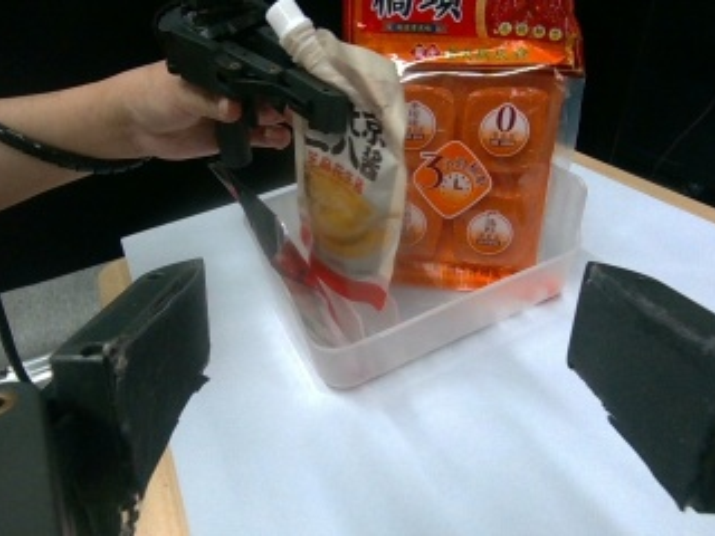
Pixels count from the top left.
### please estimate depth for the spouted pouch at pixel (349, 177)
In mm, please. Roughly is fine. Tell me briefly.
It's 277 millimetres away.

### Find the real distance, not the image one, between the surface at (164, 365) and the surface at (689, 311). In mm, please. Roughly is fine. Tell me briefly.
It's about 78 millimetres.

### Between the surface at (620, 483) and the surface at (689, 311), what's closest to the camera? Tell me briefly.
That would be the surface at (689, 311).

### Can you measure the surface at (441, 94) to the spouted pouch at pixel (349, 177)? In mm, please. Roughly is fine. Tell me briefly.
Around 135 millimetres, point to point.

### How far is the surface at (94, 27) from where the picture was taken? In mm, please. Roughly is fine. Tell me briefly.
839 millimetres.

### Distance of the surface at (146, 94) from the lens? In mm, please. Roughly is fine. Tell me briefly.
The camera is 323 millimetres from the surface at (146, 94).

